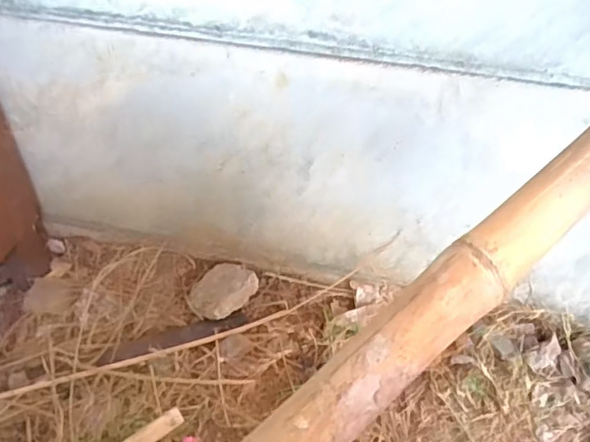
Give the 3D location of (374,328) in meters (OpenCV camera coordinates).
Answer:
(0.040, 0.054, 0.288)

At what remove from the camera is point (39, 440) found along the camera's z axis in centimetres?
81.2

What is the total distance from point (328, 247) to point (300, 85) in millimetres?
293

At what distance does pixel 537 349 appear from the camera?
857 millimetres

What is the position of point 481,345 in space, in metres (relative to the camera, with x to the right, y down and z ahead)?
(0.278, 0.186, 0.839)

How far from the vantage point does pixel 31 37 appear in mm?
814

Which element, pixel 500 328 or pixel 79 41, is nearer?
pixel 79 41

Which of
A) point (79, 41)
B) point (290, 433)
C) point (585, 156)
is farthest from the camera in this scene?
point (79, 41)

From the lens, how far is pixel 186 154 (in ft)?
2.864

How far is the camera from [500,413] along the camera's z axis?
78.8cm

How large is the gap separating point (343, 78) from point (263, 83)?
4.31 inches

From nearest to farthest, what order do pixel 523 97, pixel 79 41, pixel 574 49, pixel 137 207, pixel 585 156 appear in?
pixel 585 156 → pixel 574 49 → pixel 523 97 → pixel 79 41 → pixel 137 207

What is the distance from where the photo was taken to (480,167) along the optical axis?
2.427 feet

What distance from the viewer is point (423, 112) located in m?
0.713

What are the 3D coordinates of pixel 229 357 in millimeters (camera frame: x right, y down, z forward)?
(-100, 210, 888)

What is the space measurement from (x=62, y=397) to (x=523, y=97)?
0.735 meters

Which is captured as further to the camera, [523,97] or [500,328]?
[500,328]

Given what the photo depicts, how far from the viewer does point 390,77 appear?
696mm

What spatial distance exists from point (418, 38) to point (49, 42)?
50.6 centimetres

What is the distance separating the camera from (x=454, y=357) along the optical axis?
2.868 ft

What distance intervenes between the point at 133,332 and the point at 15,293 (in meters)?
0.265

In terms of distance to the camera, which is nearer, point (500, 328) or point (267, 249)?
point (500, 328)

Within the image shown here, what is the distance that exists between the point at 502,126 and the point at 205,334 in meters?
0.543
